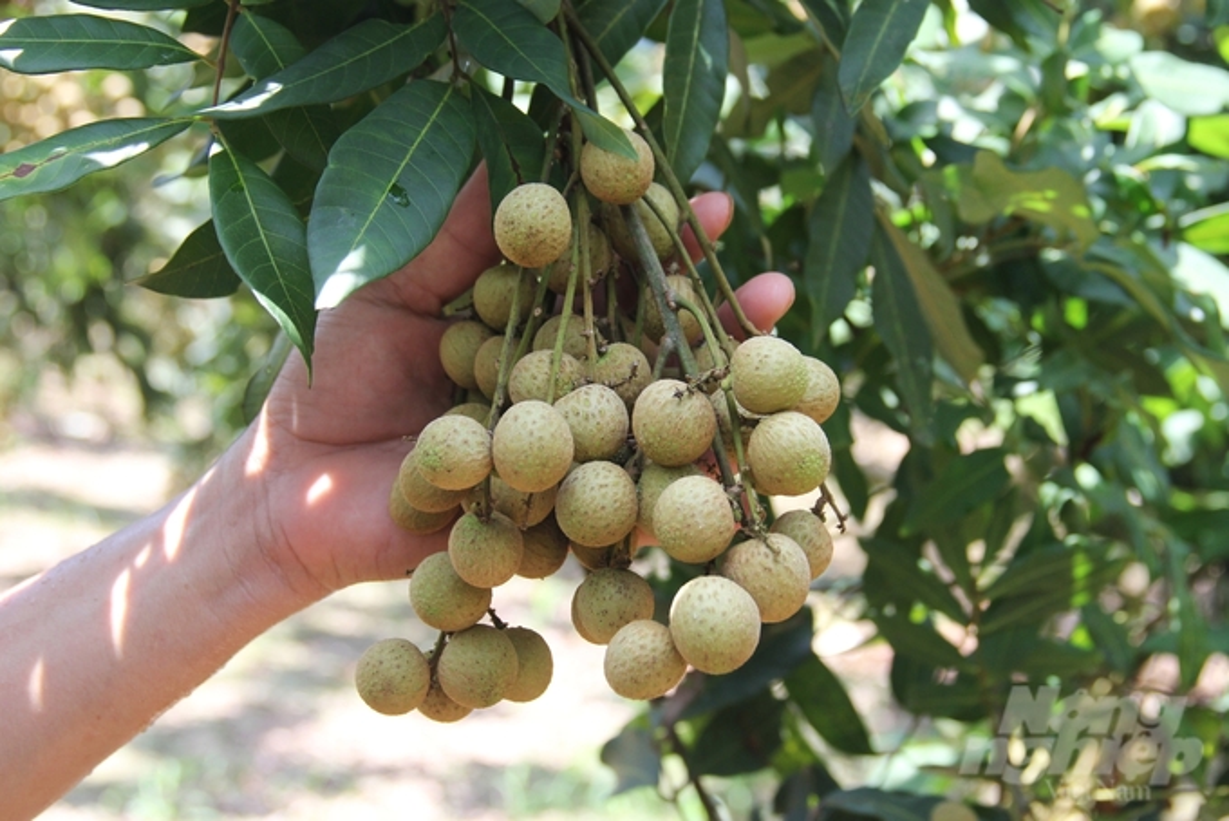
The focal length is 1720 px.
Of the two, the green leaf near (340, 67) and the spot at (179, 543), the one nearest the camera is the green leaf near (340, 67).
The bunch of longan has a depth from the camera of 501 millimeters.
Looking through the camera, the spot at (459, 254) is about 625 millimeters away.
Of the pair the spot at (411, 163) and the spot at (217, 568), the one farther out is the spot at (217, 568).
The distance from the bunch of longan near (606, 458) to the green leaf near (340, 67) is 140 millimeters.
